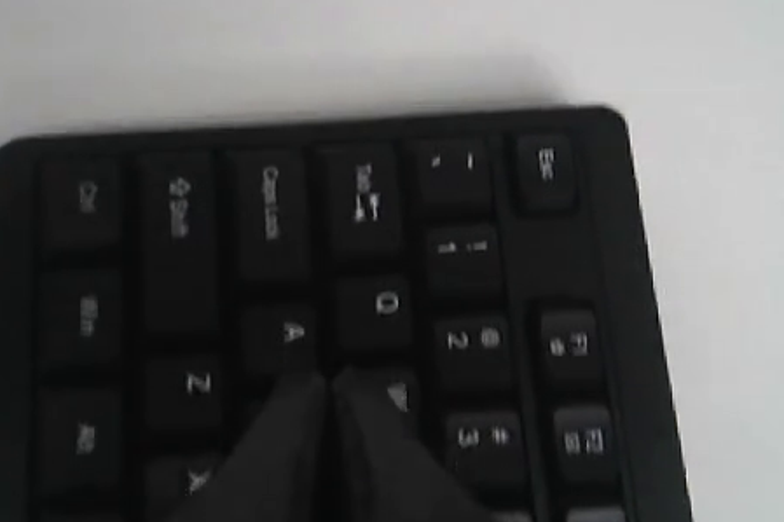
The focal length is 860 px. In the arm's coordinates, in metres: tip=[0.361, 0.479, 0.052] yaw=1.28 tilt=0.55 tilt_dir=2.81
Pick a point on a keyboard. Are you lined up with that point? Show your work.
Keyboard: at (460, 255)
Spot straight below the gripper: (309, 453)
Offset right in the image: about 0.029 m
Offset up in the image: about 0.040 m
Image right, in the arm's axes = (cos(yaw), sin(yaw)) = (cos(1.28), sin(1.28)) = (0.287, 0.958)
Image up, in the arm's axes = (-sin(yaw), cos(yaw)) = (-0.958, 0.287)
Move = offset right * image right + offset up * image up = 0.029 * (0.287, 0.958) + 0.040 * (-0.958, 0.287) = (-0.030, 0.039) m
Goal = tip + move = (0.361, 0.479) + (-0.030, 0.039) = (0.331, 0.518) m
Length of the move = sqrt((-0.030)^2 + 0.039^2) = 0.049 m
Lined up (within 0.02 m)? 0.049 >= 0.02, so no
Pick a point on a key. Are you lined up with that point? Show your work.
Key: at (175, 180)
Spot straight below the gripper: (309, 453)
Offset right in the image: about -0.029 m
Offset up in the image: about 0.055 m
Image right, in the arm's axes = (cos(yaw), sin(yaw)) = (cos(1.28), sin(1.28)) = (0.287, 0.958)
Image up, in the arm's axes = (-sin(yaw), cos(yaw)) = (-0.958, 0.287)
Move = offset right * image right + offset up * image up = -0.029 * (0.287, 0.958) + 0.055 * (-0.958, 0.287) = (-0.061, -0.012) m
Goal = tip + move = (0.361, 0.479) + (-0.061, -0.012) = (0.300, 0.467) m
Length of the move = sqrt((-0.061)^2 + (-0.012)^2) = 0.062 m
Lined up (within 0.02 m)? 0.062 >= 0.02, so no
